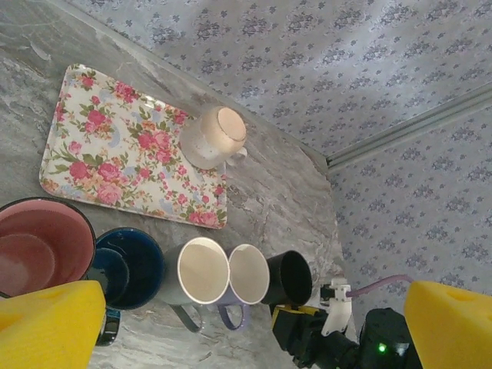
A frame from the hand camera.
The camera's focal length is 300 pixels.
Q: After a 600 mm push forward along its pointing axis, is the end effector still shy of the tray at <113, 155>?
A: nope
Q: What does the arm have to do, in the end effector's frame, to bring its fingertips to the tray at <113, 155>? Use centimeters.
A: left by 21 cm, then down by 8 cm, then forward by 35 cm
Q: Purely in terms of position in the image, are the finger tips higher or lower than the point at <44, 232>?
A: lower
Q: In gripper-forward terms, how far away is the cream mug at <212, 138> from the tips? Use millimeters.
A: about 413 mm
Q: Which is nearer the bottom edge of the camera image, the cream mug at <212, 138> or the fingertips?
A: the fingertips
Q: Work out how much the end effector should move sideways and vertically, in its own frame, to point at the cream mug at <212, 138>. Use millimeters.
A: left by 67 mm, then down by 74 mm
